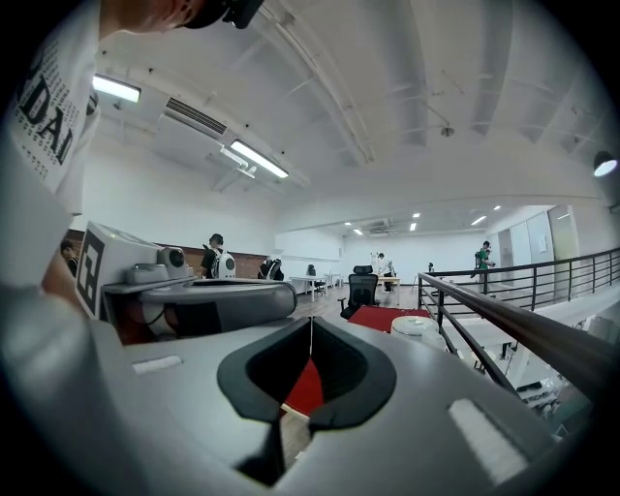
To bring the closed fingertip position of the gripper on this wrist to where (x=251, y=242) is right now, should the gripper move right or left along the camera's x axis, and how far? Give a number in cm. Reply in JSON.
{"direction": "left", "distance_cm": 154.1}

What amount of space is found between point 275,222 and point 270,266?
1.949 meters

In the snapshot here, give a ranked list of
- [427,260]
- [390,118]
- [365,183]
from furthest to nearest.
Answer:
1. [427,260]
2. [365,183]
3. [390,118]

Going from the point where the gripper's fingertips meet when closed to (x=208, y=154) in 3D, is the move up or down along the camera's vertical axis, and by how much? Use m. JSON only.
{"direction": "up", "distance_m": 1.419}

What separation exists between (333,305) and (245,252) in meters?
2.724

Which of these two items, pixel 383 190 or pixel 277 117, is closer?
pixel 277 117

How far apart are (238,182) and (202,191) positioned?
2.913 feet

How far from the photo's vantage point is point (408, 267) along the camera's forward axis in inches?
207.74

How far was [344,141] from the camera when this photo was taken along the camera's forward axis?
91.75 inches

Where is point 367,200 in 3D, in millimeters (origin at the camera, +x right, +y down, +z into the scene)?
(1102, -920, 2739)

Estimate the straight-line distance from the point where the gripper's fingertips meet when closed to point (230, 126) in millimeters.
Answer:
2750

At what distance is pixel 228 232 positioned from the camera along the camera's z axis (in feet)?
9.930

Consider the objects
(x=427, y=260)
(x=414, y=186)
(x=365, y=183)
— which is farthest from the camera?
(x=427, y=260)

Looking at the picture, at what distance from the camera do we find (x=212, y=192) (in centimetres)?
271.1

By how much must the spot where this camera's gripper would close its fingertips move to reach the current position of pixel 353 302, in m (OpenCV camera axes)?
(0.685, 0.901, 2.192)

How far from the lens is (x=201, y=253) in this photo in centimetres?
257.0

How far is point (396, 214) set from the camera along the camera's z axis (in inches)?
100.36

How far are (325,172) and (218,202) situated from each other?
8.433 ft

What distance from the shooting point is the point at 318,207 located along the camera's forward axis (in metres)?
3.378

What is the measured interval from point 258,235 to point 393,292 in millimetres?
5161

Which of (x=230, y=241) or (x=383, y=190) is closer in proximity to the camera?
(x=383, y=190)

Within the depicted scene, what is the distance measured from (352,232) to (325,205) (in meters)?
3.283

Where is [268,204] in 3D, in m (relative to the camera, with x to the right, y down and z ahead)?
(-1.250, -1.173, 3.972)

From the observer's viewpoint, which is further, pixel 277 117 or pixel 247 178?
pixel 247 178

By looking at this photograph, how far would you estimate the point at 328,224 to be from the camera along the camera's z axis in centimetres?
326.4

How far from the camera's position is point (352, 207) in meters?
2.913

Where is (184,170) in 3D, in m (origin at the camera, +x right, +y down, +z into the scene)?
(-2.585, -1.534, 2.170)
